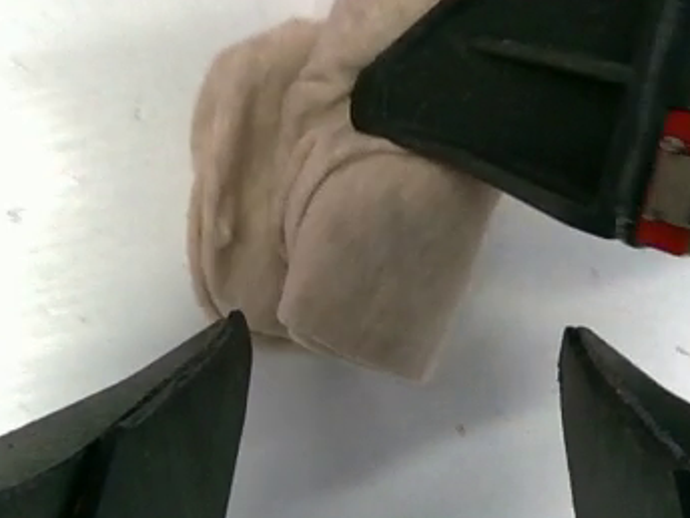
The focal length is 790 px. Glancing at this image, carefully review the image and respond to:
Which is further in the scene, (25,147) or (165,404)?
(25,147)

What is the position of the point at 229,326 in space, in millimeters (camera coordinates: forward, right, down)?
(142, -20, 12)

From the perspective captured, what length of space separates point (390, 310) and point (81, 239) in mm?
72

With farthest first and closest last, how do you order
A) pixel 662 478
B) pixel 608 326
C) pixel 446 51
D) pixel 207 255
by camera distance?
pixel 608 326 > pixel 207 255 > pixel 446 51 > pixel 662 478

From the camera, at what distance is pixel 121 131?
185 millimetres

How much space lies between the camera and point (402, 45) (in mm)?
159

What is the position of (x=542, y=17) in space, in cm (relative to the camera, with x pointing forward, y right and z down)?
(13.3, 3.4, -4.2)

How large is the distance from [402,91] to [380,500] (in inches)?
4.17

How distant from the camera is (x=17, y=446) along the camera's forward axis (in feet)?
0.302

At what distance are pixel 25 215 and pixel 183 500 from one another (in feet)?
0.306

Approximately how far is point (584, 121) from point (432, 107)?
0.036 metres

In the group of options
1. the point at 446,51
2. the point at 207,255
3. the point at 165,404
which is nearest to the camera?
the point at 165,404

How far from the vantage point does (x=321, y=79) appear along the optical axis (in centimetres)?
17.2

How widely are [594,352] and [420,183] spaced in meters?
0.054

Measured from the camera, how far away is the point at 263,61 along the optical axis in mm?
180

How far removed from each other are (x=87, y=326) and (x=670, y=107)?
13.5 centimetres

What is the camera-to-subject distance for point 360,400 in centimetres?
20.1

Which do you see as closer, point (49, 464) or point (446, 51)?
point (49, 464)

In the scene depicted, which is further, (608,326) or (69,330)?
(608,326)

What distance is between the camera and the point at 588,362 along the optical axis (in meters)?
0.119

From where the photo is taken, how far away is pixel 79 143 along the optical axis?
0.600ft

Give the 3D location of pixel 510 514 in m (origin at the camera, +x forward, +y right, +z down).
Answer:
(0.213, 0.046, 0.070)

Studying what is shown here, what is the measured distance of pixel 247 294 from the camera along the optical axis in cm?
18.3
